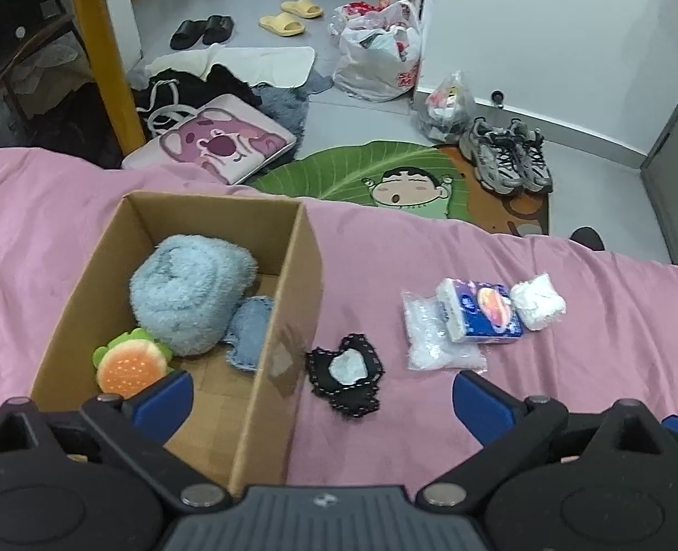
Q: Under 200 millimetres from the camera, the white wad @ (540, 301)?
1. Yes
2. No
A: 2.
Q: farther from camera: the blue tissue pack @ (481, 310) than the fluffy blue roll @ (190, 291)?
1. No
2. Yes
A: 2.
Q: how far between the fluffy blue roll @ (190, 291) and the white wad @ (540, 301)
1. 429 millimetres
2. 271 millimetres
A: 2.
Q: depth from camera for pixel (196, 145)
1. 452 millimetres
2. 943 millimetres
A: 2.
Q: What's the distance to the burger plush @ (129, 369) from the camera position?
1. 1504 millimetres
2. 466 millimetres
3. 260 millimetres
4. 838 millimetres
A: 3.
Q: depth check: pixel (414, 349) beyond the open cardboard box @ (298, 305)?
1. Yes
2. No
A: 1.
